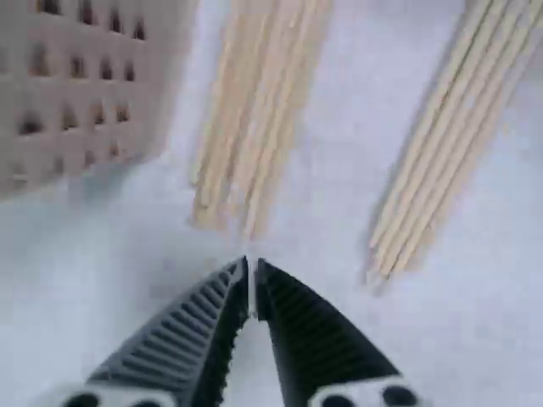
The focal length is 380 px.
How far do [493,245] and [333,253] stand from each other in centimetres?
7.0

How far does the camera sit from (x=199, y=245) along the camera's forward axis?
19.9 cm

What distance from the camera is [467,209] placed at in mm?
168

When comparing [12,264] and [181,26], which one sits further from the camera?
[12,264]

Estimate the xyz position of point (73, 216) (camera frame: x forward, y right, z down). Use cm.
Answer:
(21.1, -10.8, 0.6)

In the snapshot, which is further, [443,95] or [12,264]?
[12,264]

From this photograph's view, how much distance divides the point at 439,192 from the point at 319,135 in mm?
58

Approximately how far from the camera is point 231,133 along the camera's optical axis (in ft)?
0.590

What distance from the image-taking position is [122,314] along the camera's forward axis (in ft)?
0.720

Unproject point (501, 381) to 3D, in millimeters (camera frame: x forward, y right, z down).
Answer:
(184, 111, 85)

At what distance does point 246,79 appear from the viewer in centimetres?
17.3

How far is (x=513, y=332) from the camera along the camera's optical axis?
0.580 ft

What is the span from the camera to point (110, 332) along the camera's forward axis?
22.4cm

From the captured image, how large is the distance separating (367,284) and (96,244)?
5.77 inches

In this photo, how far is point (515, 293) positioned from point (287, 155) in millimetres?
120

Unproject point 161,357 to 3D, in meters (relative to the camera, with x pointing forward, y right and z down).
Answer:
(0.087, -0.025, 0.035)

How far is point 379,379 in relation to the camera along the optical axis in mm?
80

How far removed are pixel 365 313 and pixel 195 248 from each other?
0.092 meters

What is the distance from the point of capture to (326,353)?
0.091 meters

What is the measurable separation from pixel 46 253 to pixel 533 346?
10.09 inches
